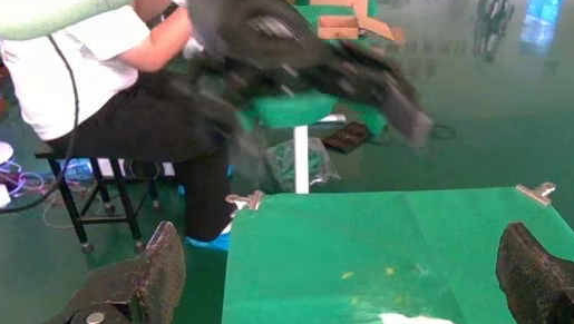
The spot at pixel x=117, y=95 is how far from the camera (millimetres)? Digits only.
1484
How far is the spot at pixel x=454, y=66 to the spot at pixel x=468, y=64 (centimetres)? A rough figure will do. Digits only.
13
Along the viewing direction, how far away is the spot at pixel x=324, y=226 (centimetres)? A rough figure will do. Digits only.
85
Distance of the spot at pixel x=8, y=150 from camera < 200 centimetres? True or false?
false
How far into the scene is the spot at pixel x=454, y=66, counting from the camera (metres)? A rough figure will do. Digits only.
3.37
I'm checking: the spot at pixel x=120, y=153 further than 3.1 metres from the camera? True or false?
false
